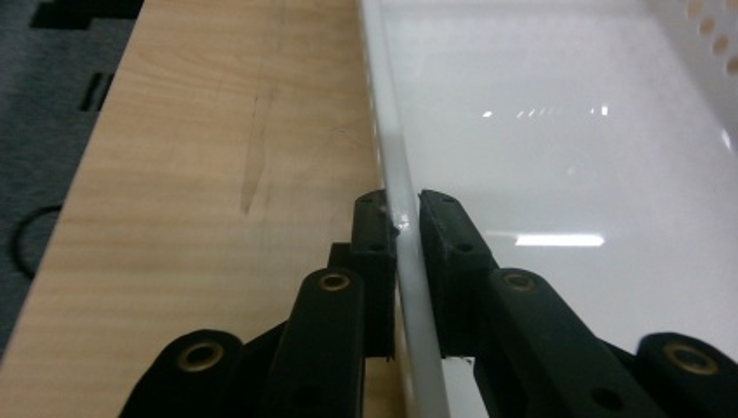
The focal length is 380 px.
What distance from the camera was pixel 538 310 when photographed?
65 mm

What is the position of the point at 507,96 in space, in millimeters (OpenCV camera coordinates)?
(75, -62, 206)

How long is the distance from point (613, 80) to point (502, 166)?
3.67 inches

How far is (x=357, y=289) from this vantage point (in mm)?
71

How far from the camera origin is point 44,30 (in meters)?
1.02

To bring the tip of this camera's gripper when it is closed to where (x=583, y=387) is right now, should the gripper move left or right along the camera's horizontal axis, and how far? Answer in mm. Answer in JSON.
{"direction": "right", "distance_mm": 19}

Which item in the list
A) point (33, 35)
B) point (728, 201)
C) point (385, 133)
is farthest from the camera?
point (33, 35)

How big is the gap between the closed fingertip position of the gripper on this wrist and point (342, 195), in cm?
6.8

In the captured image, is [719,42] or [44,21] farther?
[44,21]

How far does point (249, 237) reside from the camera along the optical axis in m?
0.17

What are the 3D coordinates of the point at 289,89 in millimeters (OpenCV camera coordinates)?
(-43, -64, 202)

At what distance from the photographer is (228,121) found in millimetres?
192

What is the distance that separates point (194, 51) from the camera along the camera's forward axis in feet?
0.69

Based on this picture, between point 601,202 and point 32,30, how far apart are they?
1409 millimetres

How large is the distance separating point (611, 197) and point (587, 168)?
0.02m

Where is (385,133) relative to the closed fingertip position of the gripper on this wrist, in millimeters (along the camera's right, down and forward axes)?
(-4, -33, 12)

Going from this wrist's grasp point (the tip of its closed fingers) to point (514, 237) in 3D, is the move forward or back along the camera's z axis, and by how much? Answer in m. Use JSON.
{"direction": "forward", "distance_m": 0.057}

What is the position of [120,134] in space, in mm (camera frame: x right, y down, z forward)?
(-123, -37, 185)

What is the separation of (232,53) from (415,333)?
0.20 meters

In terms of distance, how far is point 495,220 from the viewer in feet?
0.57

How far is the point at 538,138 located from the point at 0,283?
99.7 cm

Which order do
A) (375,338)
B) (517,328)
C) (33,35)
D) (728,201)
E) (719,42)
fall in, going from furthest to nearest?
1. (33,35)
2. (719,42)
3. (728,201)
4. (375,338)
5. (517,328)

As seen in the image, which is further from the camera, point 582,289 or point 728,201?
point 728,201

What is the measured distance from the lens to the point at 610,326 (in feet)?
0.49

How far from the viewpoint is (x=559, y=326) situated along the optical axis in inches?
2.39

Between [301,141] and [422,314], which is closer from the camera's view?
[422,314]

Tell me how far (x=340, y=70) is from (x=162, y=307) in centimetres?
14.7
